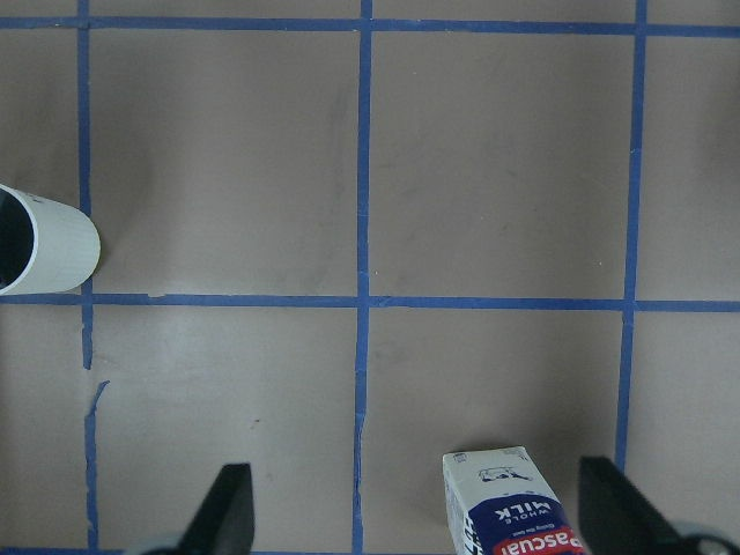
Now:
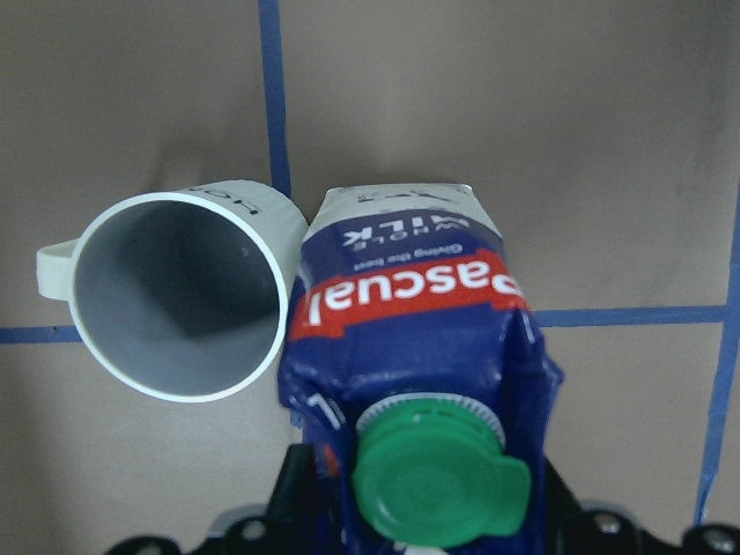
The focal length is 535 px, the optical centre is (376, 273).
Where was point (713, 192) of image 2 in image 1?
[342, 226]
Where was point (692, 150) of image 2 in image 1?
[326, 201]
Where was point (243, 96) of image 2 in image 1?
[65, 156]
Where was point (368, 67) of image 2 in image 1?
[138, 144]
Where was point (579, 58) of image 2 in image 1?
[258, 146]
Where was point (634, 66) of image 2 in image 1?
[289, 152]
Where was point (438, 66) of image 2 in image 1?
[178, 146]
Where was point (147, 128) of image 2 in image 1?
[7, 172]
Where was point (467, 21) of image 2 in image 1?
[194, 122]
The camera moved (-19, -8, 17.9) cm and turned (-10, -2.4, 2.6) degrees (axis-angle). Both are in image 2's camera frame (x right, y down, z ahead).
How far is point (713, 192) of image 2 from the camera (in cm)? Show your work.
Same point in image 1: (342, 226)
Lens distortion: small
With the camera's turn undone = (342, 226) rotated by (10, 2.4, -2.6) degrees = (359, 131)
Disparity in x = 359 − 713 = -354 px
Pixels from centre = 359 − 376 = -17 px
Depth = (focal length × move right − pixels from centre × move ahead) / disparity = (535 × (-19) − (-17) × 17.9) / (-354) = (-10165 − (-304.3)) / (-354) = -9860.7 / (-354) = 27.9 cm
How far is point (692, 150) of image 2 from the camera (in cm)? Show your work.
Same point in image 1: (326, 201)
Lens distortion: small
With the camera's turn undone = (326, 201) rotated by (10, 2.4, -2.6) degrees = (342, 105)
Disparity in x = 342 − 692 = -350 px
Pixels from centre = 342 − 376 = -34 px
Depth = (focal length × move right − pixels from centre × move ahead) / disparity = (535 × (-19) − (-34) × 17.9) / (-350) = (-10165 − (-608.6)) / (-350) = -9556.4 / (-350) = 27.3 cm
